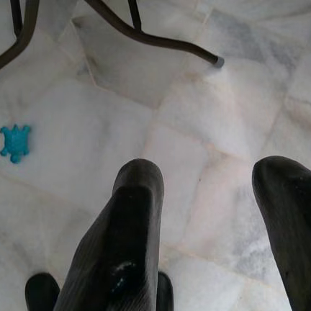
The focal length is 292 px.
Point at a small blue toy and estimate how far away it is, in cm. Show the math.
Location: (14, 142)
Endpoints: (15, 124), (15, 163)
Span in pixels = 163 - 124 = 39 px
True span ≈ 9.3 cm
Depth = focal length · true span / span in pixels = 292 · 9.3 / 39 = 69.6 cm
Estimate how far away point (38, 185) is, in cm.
66.8
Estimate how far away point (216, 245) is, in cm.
65.5
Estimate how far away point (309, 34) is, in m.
0.813
